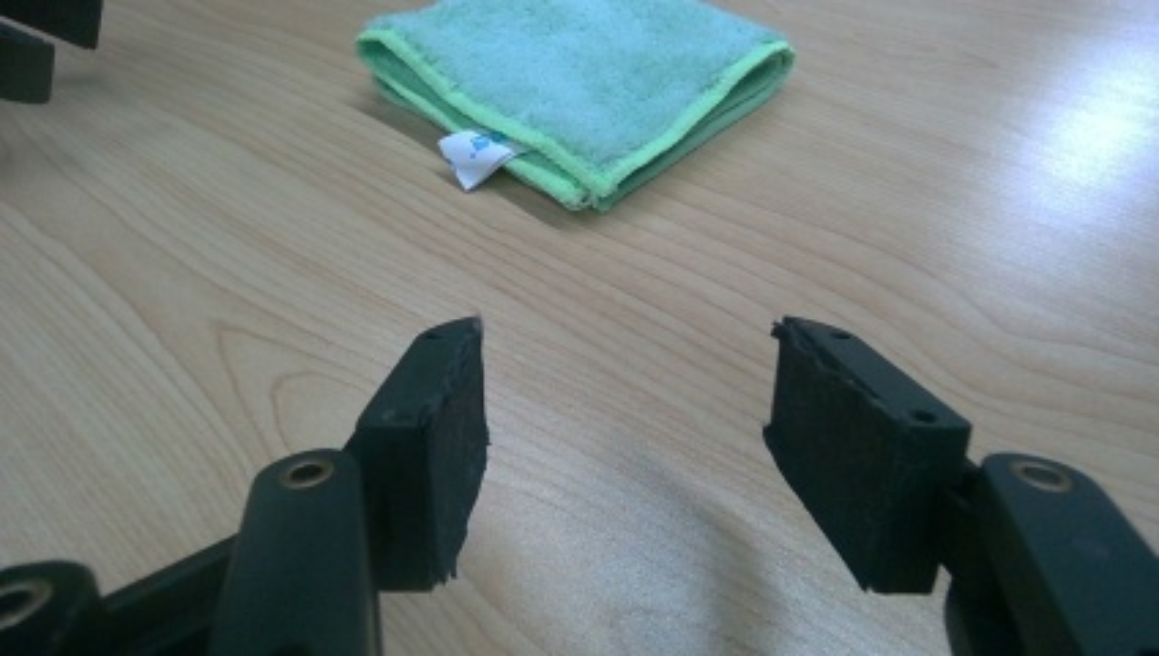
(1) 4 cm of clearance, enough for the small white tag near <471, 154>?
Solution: yes
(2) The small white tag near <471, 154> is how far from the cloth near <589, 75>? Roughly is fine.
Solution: Somewhere around 6 cm.
